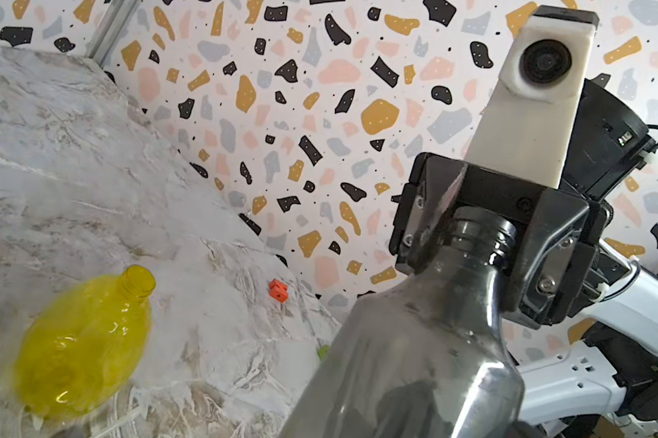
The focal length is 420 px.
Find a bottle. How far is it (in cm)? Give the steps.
Location: (84, 342)
Endpoints: (26, 404), (153, 277)
Apparent size = √((153 − 26)² + (404 − 277)²) = 180 px
Real size ≈ 14.1 cm
Distance from the camera = focal length × real size / apparent size = 420 × 14.1 / 180 = 32.9 cm
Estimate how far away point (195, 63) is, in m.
0.81
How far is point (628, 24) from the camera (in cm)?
61.8
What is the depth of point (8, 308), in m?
0.38
